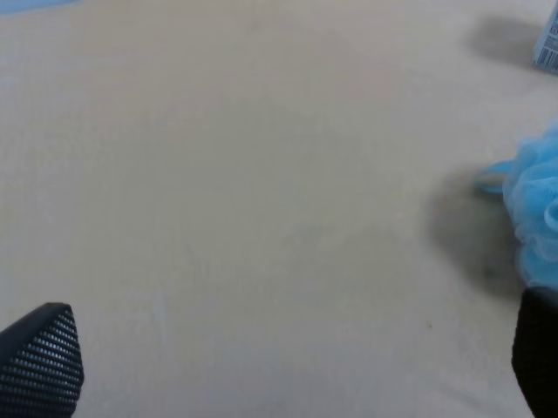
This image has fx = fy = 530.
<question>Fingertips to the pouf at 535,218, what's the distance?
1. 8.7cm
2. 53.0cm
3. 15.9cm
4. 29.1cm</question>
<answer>4</answer>
